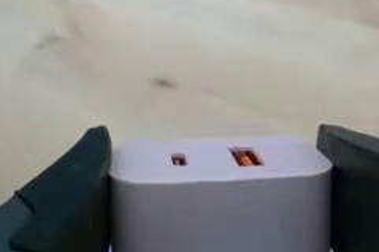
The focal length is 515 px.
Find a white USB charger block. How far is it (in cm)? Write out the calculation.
Pixel: (222, 217)
Edges: (113, 239), (328, 239)
Apparent size = 328 - 113 = 215 px
True size ~ 3.7 cm
Distance from the camera = focal length * true size / apparent size = 515 * 3.7 / 215 = 8.9 cm
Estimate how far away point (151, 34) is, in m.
0.332
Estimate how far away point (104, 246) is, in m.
0.088
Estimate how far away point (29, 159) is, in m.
0.273
